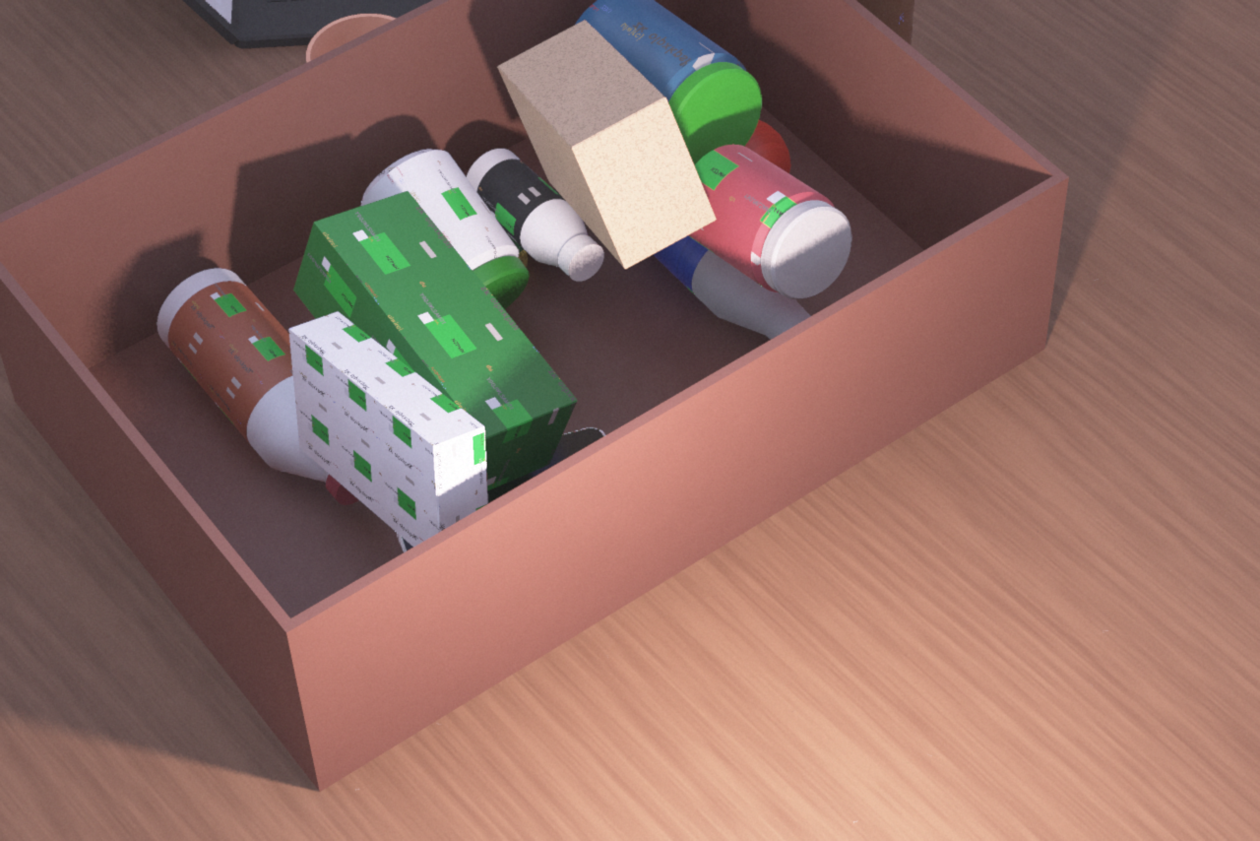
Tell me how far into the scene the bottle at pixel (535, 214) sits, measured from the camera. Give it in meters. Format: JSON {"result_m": 1.91}
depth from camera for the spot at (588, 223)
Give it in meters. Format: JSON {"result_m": 1.85}
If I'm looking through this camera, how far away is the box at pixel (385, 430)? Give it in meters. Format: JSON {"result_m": 1.68}
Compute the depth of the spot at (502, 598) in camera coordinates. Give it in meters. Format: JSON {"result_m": 1.68}
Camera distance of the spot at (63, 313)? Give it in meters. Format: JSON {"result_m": 1.87}
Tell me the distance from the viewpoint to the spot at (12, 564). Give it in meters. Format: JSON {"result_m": 1.81}
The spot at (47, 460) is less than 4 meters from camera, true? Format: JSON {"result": true}
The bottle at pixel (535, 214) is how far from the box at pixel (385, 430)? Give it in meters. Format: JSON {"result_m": 0.29}
